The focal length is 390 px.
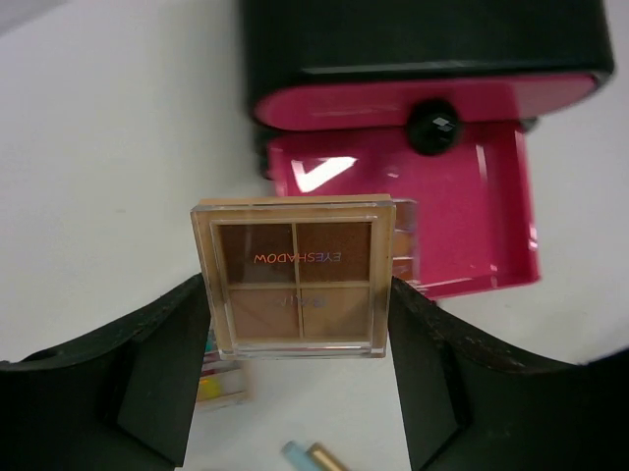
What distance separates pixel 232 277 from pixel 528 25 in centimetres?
17.6

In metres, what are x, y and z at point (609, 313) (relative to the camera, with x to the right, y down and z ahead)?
(0.274, 0.073, 0.358)

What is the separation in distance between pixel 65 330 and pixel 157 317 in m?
0.277

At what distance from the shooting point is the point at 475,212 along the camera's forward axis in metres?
0.285

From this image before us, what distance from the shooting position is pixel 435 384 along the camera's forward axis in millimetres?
87

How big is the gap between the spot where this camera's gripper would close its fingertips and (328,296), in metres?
0.018

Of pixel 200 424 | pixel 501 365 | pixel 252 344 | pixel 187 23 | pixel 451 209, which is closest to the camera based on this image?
pixel 501 365

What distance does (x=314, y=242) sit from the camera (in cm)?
12.6

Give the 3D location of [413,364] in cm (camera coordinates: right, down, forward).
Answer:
(2.6, 3.6, 10.7)

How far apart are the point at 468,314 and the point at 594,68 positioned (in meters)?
0.223

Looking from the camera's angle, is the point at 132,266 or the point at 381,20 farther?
the point at 132,266

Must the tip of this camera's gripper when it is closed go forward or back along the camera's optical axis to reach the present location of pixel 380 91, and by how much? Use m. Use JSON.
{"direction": "forward", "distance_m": 0.028}

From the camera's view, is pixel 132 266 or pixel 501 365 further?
pixel 132 266

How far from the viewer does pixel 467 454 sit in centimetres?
7.3

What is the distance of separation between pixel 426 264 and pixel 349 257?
16.9 cm

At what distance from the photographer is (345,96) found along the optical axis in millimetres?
178

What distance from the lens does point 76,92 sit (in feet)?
1.093

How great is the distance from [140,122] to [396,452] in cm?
36.3

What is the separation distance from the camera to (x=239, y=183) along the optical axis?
33.9cm

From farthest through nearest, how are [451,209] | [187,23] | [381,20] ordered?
[187,23] > [451,209] > [381,20]

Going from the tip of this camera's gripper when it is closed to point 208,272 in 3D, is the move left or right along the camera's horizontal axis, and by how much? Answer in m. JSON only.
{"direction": "left", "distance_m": 0.031}

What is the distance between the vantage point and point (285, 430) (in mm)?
321

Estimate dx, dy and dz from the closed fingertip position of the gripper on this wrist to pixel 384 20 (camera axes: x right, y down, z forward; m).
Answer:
(0.036, -0.115, 0.021)

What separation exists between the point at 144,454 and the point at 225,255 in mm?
60

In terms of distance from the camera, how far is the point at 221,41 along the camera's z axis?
0.350 metres

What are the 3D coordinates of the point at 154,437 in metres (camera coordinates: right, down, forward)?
(-0.040, 0.050, 0.094)

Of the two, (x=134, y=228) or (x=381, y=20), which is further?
(x=134, y=228)
